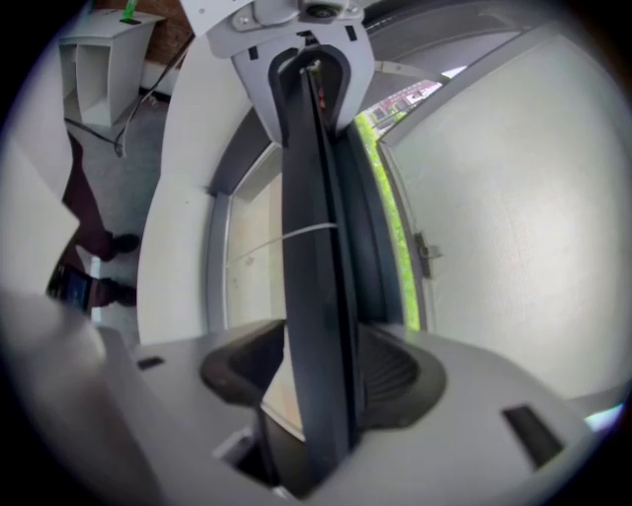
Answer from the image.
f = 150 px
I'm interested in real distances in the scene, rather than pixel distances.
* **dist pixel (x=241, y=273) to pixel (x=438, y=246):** 797 mm.
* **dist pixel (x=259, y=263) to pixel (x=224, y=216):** 300 mm.
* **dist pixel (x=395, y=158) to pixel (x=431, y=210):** 217 mm.
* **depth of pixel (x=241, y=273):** 697 mm.
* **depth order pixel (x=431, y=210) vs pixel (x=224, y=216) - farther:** Pixel (x=224, y=216).
